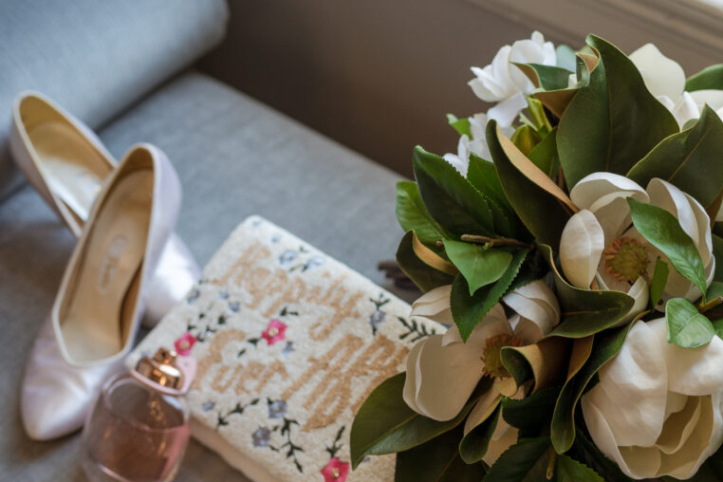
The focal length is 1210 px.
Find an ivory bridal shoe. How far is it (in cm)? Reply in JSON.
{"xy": [102, 292], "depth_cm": 99.7}
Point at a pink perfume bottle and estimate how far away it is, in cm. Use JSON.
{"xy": [139, 429], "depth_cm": 87.7}
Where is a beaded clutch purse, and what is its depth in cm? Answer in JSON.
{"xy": [292, 373], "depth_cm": 87.7}
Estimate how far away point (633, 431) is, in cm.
64.0
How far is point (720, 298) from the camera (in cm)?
64.9
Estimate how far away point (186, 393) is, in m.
0.884
